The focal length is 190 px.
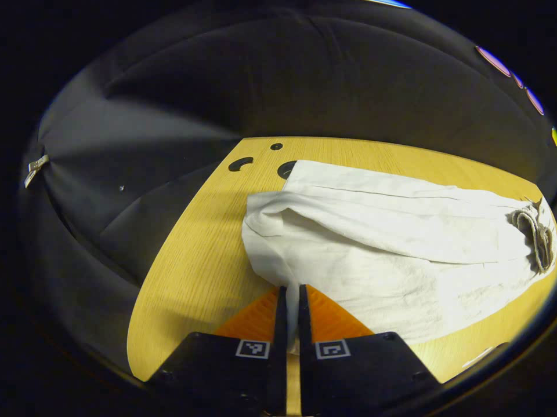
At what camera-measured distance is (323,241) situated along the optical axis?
0.533 feet

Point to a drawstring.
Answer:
(536, 238)

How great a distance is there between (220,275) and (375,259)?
0.140 m

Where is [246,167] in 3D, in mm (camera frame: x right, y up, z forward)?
(-52, 77, 294)

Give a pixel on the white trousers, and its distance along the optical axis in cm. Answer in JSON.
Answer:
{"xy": [387, 244], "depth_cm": 14.1}

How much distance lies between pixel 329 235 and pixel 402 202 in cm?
10.7

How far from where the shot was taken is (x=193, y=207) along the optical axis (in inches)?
9.09

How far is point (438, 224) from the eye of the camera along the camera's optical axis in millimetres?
149

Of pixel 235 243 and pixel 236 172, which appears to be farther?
pixel 236 172

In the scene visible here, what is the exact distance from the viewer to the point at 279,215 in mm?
179

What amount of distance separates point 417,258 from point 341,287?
80 mm

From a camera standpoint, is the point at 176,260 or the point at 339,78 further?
the point at 339,78

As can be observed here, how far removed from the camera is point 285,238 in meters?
0.172

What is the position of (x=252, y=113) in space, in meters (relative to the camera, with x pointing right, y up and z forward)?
(-0.052, 0.199, 0.301)

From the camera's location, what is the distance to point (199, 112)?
295mm

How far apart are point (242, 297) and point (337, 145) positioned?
31.8cm

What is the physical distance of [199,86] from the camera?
22.9 cm

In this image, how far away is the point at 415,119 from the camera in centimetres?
22.4

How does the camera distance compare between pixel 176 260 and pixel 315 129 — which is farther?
pixel 315 129
